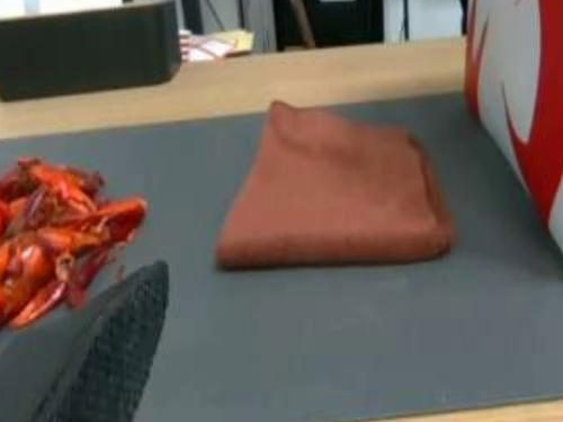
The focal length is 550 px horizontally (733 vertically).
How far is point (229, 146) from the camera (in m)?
0.53
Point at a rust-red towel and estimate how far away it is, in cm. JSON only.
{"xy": [337, 191], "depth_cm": 38.6}
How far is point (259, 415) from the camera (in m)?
0.26
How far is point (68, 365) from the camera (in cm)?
8.8
